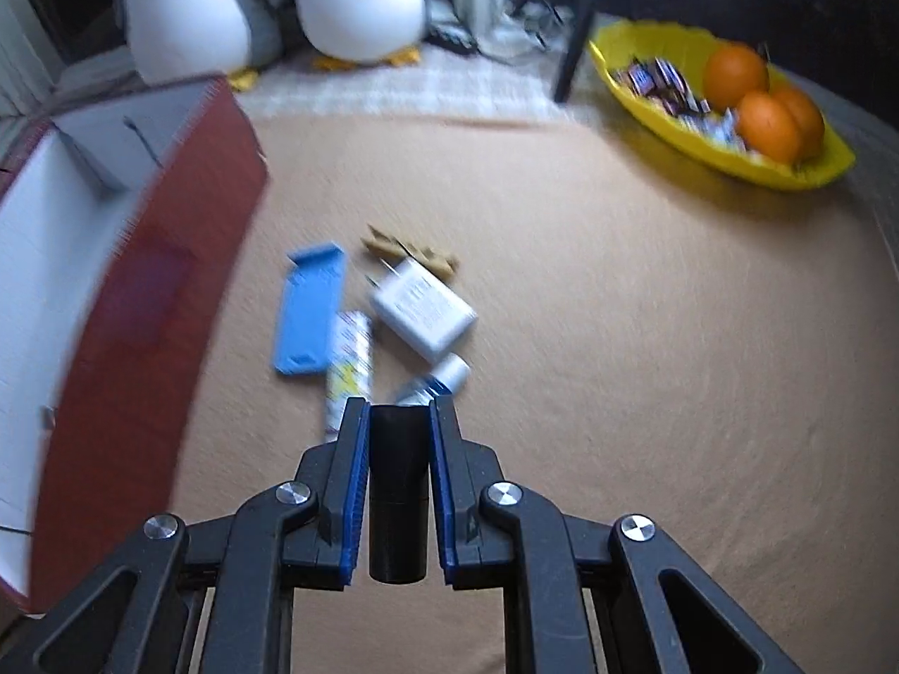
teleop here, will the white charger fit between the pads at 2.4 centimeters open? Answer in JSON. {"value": false}
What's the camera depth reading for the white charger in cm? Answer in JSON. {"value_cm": 23.0}
